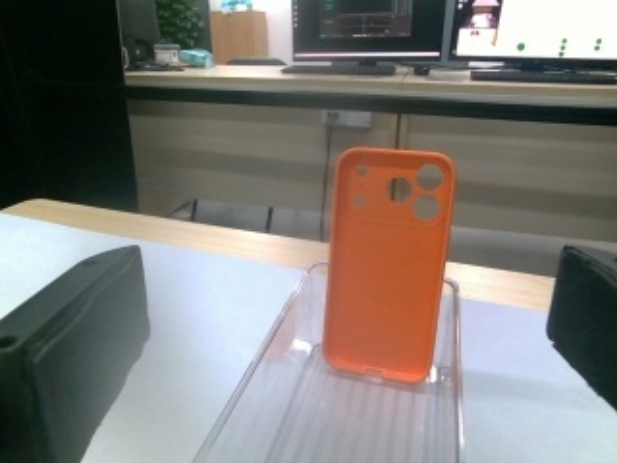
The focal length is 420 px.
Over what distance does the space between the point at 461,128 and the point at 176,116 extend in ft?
3.440

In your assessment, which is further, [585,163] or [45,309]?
[585,163]

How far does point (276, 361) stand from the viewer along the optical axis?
307mm

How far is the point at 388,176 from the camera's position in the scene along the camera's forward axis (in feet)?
0.881

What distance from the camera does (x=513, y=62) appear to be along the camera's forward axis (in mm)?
1499

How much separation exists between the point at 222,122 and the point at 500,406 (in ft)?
4.832

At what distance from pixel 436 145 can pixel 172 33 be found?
99.98 inches

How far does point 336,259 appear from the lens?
0.286 meters

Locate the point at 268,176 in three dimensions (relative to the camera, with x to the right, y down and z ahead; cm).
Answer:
(-15.1, -21.1, 161.3)

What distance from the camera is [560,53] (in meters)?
1.432

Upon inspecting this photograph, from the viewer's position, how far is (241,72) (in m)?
1.627

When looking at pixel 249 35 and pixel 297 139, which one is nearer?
pixel 297 139

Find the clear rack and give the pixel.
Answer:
[288, 386]

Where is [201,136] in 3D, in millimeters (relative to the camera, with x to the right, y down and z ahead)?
(-414, -370, 1622)

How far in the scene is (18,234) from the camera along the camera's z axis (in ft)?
1.650

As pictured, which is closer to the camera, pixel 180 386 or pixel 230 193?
pixel 180 386

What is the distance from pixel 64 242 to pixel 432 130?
1199mm

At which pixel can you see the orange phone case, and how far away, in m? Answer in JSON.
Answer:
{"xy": [388, 272], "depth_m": 0.278}

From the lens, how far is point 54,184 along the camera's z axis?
58.83 inches
